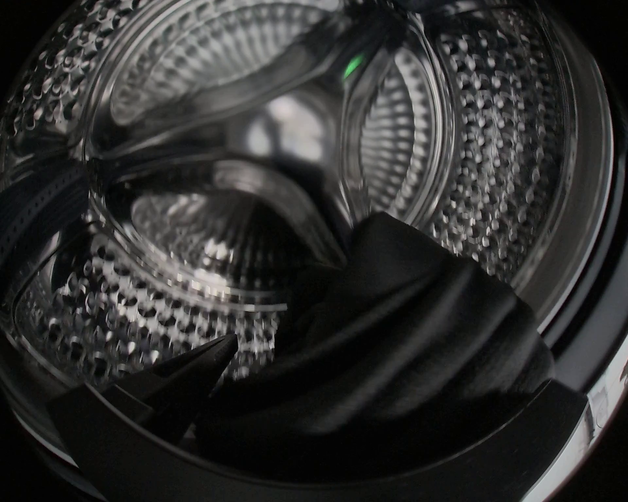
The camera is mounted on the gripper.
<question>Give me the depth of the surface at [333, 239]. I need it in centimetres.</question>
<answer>21.7 cm.</answer>
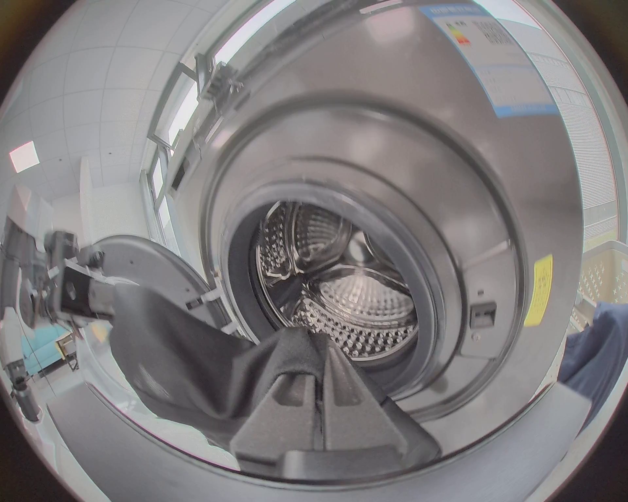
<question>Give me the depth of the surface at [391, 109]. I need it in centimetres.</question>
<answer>8.7 cm.</answer>
